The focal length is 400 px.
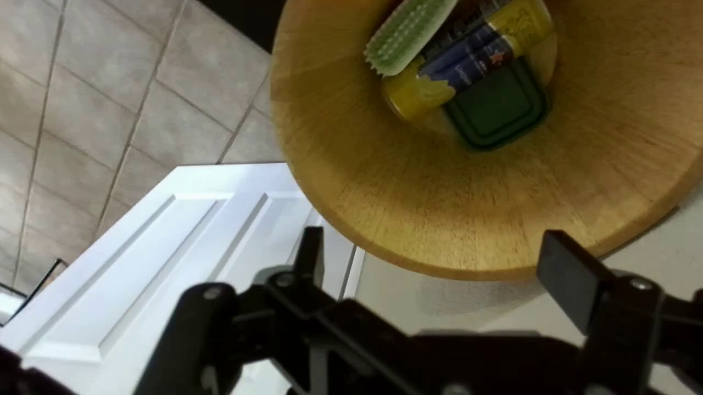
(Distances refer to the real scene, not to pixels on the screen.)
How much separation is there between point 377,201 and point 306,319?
11.23 inches

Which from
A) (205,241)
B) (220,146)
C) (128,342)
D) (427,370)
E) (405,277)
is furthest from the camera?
(220,146)

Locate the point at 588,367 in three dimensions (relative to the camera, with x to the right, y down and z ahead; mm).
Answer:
(43, 31, 75)

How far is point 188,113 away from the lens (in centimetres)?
140.2

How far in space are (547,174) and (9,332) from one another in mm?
1162

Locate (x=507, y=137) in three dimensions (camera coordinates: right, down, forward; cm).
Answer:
(15.7, -6.3, 41.5)

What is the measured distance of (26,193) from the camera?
1770 mm

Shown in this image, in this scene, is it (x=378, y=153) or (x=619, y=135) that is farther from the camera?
(x=378, y=153)

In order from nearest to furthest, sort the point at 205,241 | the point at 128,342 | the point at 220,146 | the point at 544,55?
the point at 544,55
the point at 128,342
the point at 205,241
the point at 220,146

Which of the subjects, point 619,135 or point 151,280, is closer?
point 619,135

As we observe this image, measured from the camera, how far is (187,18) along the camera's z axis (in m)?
1.205

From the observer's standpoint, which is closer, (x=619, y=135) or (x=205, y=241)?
(x=619, y=135)

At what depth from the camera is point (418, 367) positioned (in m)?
0.074

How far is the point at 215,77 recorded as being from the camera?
4.278 ft

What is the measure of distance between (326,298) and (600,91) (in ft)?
1.119

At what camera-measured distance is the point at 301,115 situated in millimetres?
317

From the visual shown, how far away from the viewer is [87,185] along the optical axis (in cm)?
168.3

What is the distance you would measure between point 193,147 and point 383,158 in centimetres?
126.1

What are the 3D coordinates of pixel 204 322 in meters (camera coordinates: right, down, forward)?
(-0.036, 0.029, 0.095)

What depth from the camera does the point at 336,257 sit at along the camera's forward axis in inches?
38.62

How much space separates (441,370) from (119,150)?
1749mm

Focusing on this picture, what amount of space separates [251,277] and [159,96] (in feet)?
2.624

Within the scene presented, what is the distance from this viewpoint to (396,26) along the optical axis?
0.332 m
